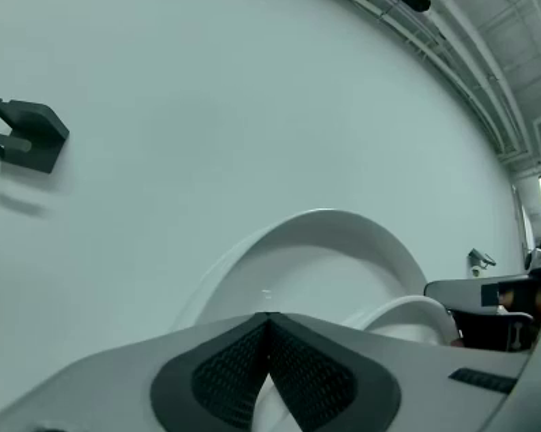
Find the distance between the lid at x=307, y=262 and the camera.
I'd estimate 19.4 centimeters.
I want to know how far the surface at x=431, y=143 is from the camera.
The camera is 80.3 centimeters from the surface at x=431, y=143.
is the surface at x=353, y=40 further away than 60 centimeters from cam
yes
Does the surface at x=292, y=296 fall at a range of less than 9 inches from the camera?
yes
